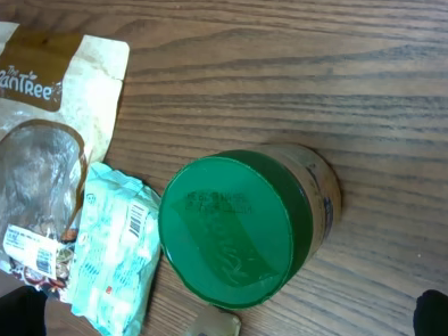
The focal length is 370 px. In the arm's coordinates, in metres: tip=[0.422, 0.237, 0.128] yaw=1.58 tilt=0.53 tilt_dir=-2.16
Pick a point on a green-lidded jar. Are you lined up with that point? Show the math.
Green-lidded jar: at (250, 209)
Where the gripper would land: (302, 243)
Error right in the image ≈ -0.020 m
Error up in the image ≈ 0.013 m
Image right, in the arm's axes = (cos(yaw), sin(yaw)) = (cos(1.58), sin(1.58)) = (-0.009, 1.000)
Image up, in the arm's axes = (-sin(yaw), cos(yaw)) = (-1.000, -0.009)
Move = error right × image right + error up × image up = -0.020 × (-0.009, 1.000) + 0.013 × (-1.000, -0.009) = (-0.013, -0.020) m
Goal = tip + move = (0.422, 0.237) + (-0.013, -0.020) = (0.409, 0.217) m
Distance to move = √((-0.013)² + (-0.020)²) = 0.024 m
Lined up (within 0.02 m)? 0.024 ≥ 0.02, so no
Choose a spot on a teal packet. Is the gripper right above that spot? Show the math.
Teal packet: at (117, 246)
Where the gripper would land: (302, 243)
Error right in the image ≈ -0.159 m
Error up in the image ≈ -0.046 m
Image right, in the arm's axes = (cos(yaw), sin(yaw)) = (cos(1.58), sin(1.58)) = (-0.009, 1.000)
Image up, in the arm's axes = (-sin(yaw), cos(yaw)) = (-1.000, -0.009)
Move = error right × image right + error up × image up = -0.159 × (-0.009, 1.000) + (-0.046) × (-1.000, -0.009) = (0.047, -0.159) m
Goal = tip + move = (0.422, 0.237) + (0.047, -0.159) = (0.469, 0.078) m
Distance to move = √(0.047² + (-0.159)²) = 0.166 m
Lined up (within 0.02 m)? 0.166 ≥ 0.02, so no
